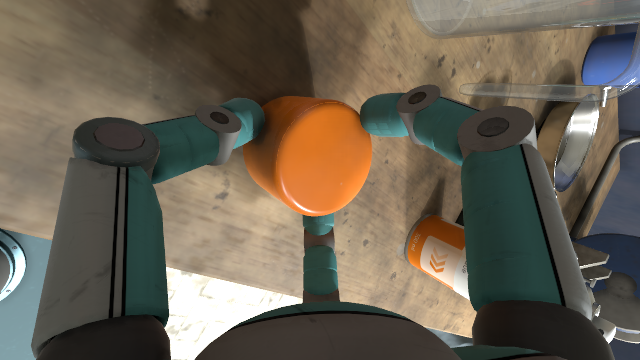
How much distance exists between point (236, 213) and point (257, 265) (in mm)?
47

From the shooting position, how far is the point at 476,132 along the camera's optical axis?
0.091 m

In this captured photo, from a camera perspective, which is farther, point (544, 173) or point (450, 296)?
point (450, 296)

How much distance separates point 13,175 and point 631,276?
798mm

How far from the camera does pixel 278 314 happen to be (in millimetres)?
35

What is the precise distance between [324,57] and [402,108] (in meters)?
0.094

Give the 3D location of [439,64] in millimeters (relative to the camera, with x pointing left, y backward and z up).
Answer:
(-113, -262, 109)

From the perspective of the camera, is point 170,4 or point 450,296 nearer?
point 170,4

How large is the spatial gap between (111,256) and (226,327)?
141.1 cm

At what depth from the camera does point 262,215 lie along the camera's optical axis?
199 mm

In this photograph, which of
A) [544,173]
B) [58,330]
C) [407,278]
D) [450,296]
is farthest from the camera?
[450,296]

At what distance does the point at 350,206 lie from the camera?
9.66 inches

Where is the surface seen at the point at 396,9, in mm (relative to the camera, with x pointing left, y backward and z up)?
(-60, -217, 134)

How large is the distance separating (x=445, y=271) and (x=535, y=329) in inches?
9.46

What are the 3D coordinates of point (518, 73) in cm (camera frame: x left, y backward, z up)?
(-25.1, -34.9, 13.5)

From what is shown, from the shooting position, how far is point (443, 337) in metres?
1.736

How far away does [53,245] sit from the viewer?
6.4 centimetres

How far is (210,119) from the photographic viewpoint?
0.381ft

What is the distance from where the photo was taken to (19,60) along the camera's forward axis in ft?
0.379

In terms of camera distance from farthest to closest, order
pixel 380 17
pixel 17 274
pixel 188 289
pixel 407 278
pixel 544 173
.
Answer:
pixel 188 289 → pixel 17 274 → pixel 407 278 → pixel 380 17 → pixel 544 173

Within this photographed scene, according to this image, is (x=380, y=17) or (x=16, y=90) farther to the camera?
(x=380, y=17)

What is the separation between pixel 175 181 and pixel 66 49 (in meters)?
0.076

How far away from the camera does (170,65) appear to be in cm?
14.5
